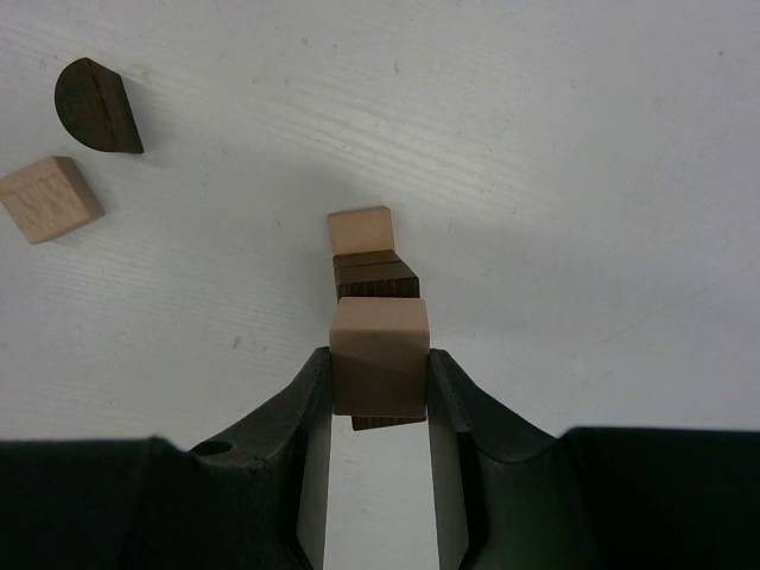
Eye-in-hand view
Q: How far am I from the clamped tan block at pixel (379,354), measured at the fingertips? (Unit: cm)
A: 1.3 centimetres
